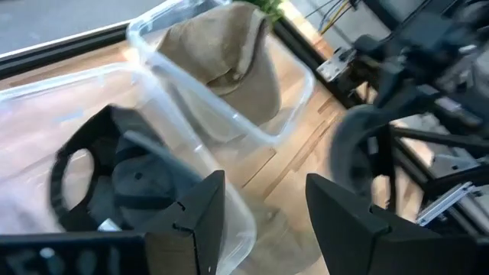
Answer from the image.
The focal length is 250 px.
Q: Looking through the wrist camera, do I go up or down to face the tan hat at (212, 44) head-on?
A: Head up to aim at the tan hat at (212, 44).
Q: Where does the tan hat at (212, 44) sit laterally compared with the fingertips? (Unit: cm) A rough figure will do.
A: Approximately 6 cm left.
Q: What distance along the pointing axis separates the jaws from the tan hat at (212, 44)? (Unit: cm) A rough figure will do.
A: 32 cm forward.
